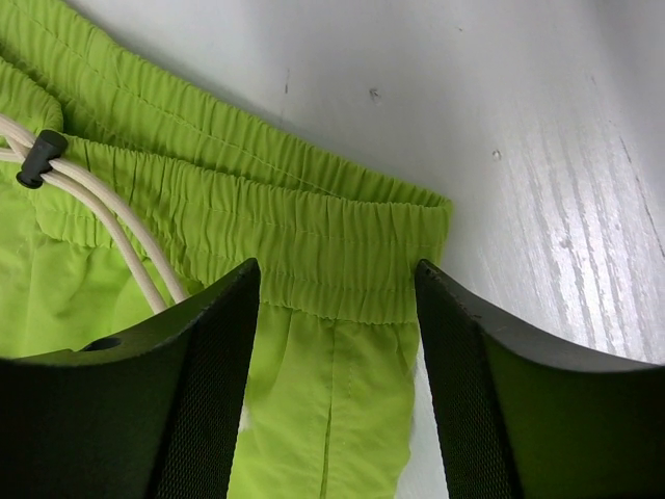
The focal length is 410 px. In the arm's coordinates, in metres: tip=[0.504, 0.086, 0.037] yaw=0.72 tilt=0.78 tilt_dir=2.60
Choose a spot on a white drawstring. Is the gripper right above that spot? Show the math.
White drawstring: at (70, 177)
Where the gripper would land: (345, 287)
Gap right in the picture ≈ -0.114 m
Gap up in the picture ≈ 0.046 m
Picture right, in the arm's axes = (cos(yaw), sin(yaw)) = (cos(0.72), sin(0.72)) = (0.752, 0.659)
Picture up, in the arm's axes = (-sin(yaw), cos(yaw)) = (-0.659, 0.752)
Move = gap right × picture right + gap up × picture up = -0.114 × (0.752, 0.659) + 0.046 × (-0.659, 0.752) = (-0.116, -0.041) m
New position = tip + move = (0.504, 0.086) + (-0.116, -0.041) = (0.388, 0.045) m
Distance to move = √((-0.116)² + (-0.041)²) = 0.123 m
Lined up (within 0.02 m)? 0.123 ≥ 0.02, so no
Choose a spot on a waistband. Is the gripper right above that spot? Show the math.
Waistband: at (227, 187)
Where the gripper would land: (345, 287)
Gap right in the picture ≈ -0.049 m
Gap up in the picture ≈ 0.041 m
Picture right, in the arm's axes = (cos(yaw), sin(yaw)) = (cos(0.72), sin(0.72)) = (0.752, 0.659)
Picture up, in the arm's axes = (-sin(yaw), cos(yaw)) = (-0.659, 0.752)
Move = gap right × picture right + gap up × picture up = -0.049 × (0.752, 0.659) + 0.041 × (-0.659, 0.752) = (-0.064, -0.001) m
New position = tip + move = (0.504, 0.086) + (-0.064, -0.001) = (0.440, 0.085) m
Distance to move = √((-0.064)² + (-0.001)²) = 0.064 m
Lined up (within 0.02 m)? 0.064 ≥ 0.02, so no
